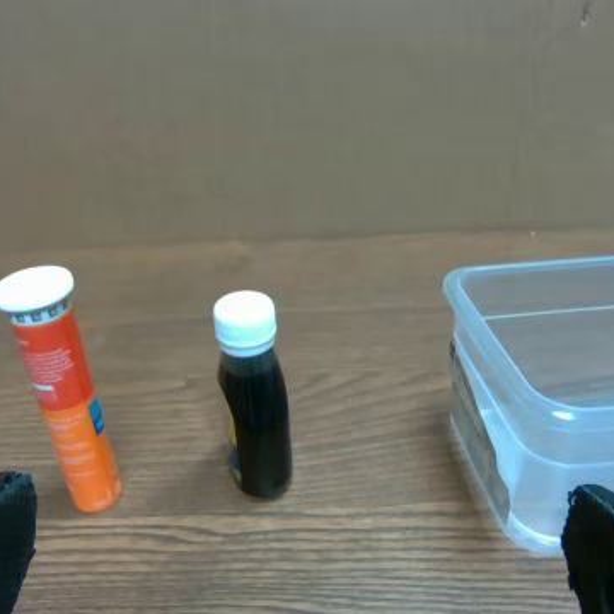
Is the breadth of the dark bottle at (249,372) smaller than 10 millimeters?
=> No
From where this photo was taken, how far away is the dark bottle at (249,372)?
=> 268 millimeters
